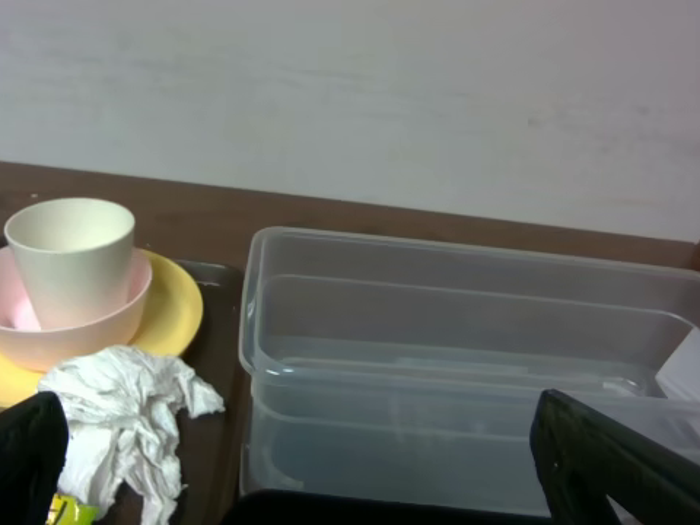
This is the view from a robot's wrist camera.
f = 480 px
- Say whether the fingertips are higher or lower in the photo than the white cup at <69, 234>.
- Lower
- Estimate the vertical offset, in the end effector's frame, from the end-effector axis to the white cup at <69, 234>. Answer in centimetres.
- Down: 4.4 cm
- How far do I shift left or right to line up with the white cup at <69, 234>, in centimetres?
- Left: 15.0 cm
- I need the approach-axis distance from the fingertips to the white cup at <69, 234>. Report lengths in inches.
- 8.7 in
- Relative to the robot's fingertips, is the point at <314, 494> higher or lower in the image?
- Lower
